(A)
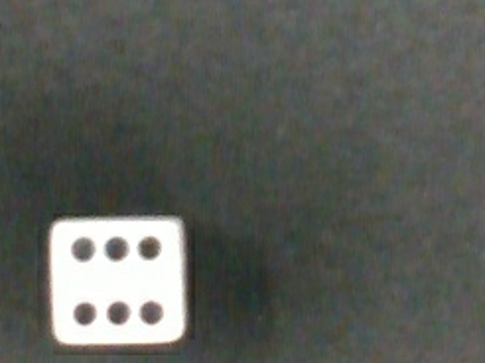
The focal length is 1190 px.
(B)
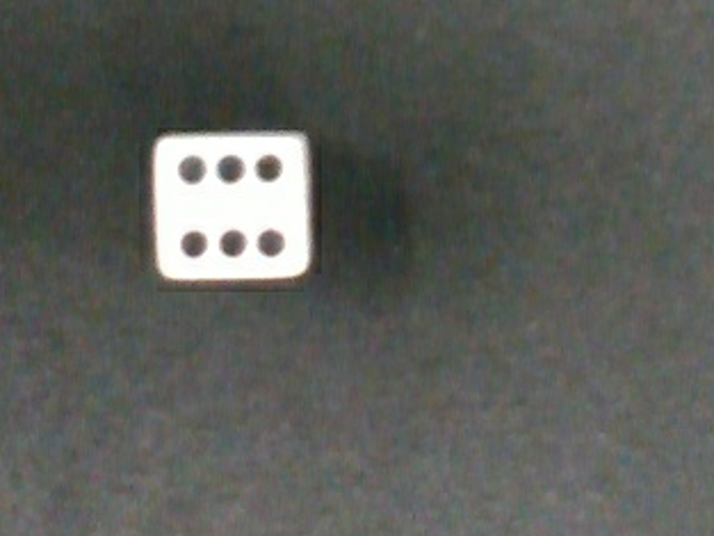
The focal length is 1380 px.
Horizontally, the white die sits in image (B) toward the left.
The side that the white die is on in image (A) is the left.
